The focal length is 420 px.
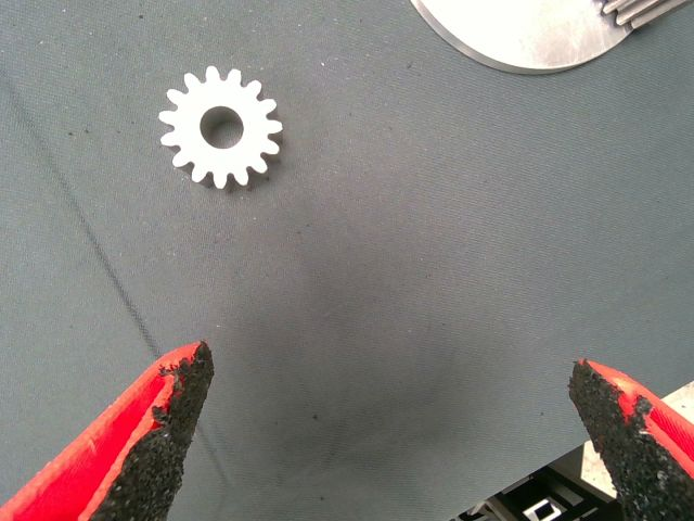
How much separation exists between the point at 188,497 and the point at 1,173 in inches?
5.89

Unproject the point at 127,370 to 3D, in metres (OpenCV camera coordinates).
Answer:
(-0.092, 0.043, 0.170)

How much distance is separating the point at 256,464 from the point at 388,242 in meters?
0.113

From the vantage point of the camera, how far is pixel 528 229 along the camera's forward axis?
19.7cm

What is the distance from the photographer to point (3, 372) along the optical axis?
0.162 m

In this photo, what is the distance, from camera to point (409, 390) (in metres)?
0.194

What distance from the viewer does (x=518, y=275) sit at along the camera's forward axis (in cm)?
19.8

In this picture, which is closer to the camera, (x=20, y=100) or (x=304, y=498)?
(x=20, y=100)

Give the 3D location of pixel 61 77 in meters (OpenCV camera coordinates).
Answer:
(-0.110, -0.070, 0.157)

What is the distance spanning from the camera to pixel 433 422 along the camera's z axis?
7.78 inches

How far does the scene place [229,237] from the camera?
173mm

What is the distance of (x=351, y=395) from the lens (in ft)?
0.620

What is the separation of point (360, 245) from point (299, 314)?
0.129ft

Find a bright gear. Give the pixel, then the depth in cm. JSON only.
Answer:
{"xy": [222, 127], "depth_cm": 16.0}

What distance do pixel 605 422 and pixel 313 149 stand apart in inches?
5.47

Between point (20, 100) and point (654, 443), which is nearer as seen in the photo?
point (654, 443)

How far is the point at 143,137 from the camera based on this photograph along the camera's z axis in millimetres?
163

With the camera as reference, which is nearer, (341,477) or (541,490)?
(341,477)
